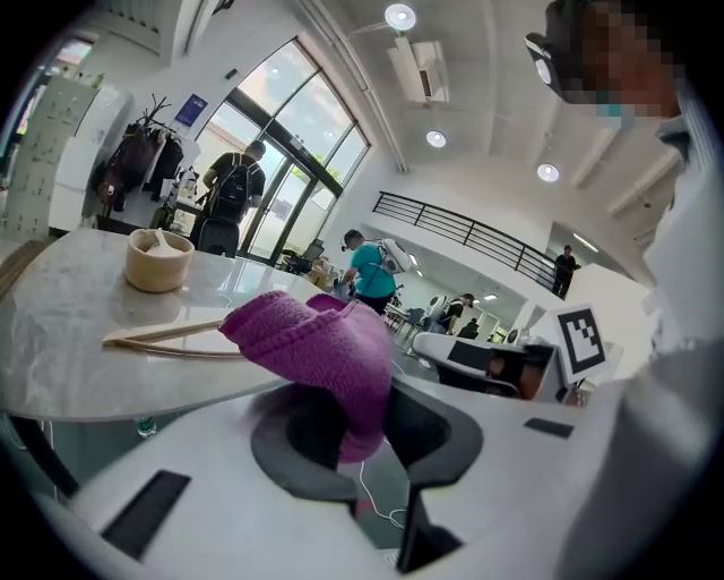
The range from the camera to the point at (x=502, y=259) is three hundred seventy-eight centimetres.
The range from the camera to the point at (x=215, y=184) is one hundred six centimetres.
Ranking the point at (x=440, y=202) and the point at (x=260, y=185) by depth, the farther comes out as the point at (x=440, y=202).
Along the camera's viewing axis, the point at (x=296, y=135) is two hundred seventy-nine centimetres out.
From the lens, the point at (x=214, y=283) is about forty-three centimetres away.
The point at (x=364, y=224) appears at a camera distance of five hundred fifty-five centimetres.
The Euclidean distance from the point at (x=260, y=185) to the point at (x=440, y=202) measures five hundred four centimetres.
